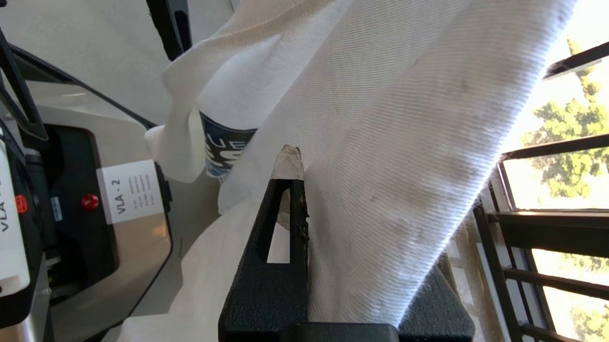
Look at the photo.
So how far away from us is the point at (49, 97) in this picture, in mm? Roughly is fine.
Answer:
584
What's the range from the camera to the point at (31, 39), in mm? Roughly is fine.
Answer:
771
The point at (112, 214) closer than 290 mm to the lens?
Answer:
No
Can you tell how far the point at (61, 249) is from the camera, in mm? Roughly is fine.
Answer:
568
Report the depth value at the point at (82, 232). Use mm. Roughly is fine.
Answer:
577
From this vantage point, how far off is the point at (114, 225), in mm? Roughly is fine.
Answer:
590
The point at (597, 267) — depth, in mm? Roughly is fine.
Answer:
629
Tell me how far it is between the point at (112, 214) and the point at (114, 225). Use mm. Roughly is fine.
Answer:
20
